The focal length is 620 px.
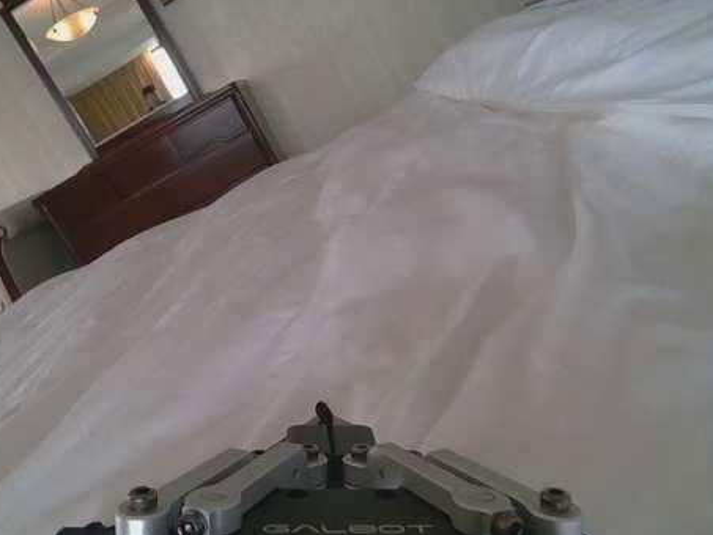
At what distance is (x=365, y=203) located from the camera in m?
0.679

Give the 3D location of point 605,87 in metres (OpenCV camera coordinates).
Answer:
(0.231, -0.168, 0.607)

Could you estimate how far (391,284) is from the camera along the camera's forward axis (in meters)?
0.471

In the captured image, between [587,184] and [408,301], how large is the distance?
0.532 ft

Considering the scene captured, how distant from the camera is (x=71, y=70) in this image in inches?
123.88

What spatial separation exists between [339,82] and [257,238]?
2679 mm

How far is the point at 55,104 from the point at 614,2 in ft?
10.466

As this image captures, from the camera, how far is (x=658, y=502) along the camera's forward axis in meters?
0.181

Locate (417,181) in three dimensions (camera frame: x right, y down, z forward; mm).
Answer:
(63, -89, 660)

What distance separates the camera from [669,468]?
0.189m

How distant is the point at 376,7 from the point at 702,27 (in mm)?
2948

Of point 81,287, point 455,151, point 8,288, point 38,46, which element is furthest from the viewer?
point 38,46

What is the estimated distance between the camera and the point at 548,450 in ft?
0.709

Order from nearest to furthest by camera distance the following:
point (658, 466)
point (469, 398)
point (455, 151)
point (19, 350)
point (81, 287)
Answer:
point (658, 466)
point (469, 398)
point (455, 151)
point (19, 350)
point (81, 287)

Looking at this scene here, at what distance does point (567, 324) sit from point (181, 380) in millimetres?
321

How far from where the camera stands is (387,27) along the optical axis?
10.685 ft

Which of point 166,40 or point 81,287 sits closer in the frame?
point 81,287

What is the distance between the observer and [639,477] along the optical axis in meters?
0.190

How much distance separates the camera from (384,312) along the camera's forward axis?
437 millimetres

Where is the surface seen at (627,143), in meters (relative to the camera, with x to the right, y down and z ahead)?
(0.220, -0.100, 0.529)

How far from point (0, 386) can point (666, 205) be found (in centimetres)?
77.5

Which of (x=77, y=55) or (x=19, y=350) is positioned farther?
(x=77, y=55)

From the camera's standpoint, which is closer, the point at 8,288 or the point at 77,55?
the point at 8,288
